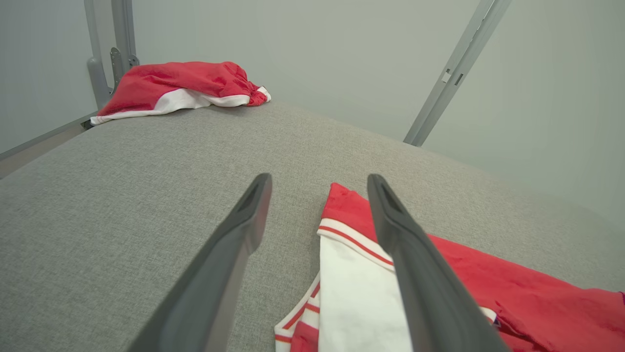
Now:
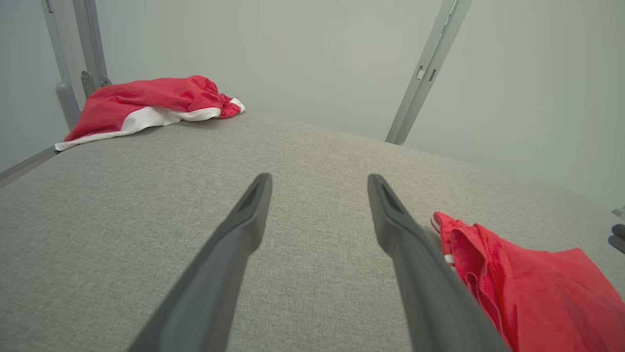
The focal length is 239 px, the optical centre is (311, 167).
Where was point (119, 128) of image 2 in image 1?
[152, 107]
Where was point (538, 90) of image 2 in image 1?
[566, 104]
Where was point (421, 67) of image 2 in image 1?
[447, 70]
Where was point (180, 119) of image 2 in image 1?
[210, 103]
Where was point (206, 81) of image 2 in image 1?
[237, 68]
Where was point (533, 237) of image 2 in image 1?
[550, 252]
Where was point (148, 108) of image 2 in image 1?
[181, 90]
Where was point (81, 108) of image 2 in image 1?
[110, 85]
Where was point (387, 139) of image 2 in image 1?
[406, 138]
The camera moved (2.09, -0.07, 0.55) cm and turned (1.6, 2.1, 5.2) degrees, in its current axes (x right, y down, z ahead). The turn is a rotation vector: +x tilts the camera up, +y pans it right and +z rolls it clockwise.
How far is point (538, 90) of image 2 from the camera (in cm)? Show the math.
Same point in image 1: (566, 104)
Lens distortion: too large to triangulate
Depth by eye ≈ 67.5 cm
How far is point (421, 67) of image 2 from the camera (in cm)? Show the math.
Same point in image 1: (447, 70)
Lens distortion: small
With the camera's turn undone = (447, 70) rotated by (-1.6, -2.1, -5.2) degrees = (426, 68)
Disparity in x = 426 − 421 = 5 px, too small to triangulate
Depth by eye ≈ 66.5 cm
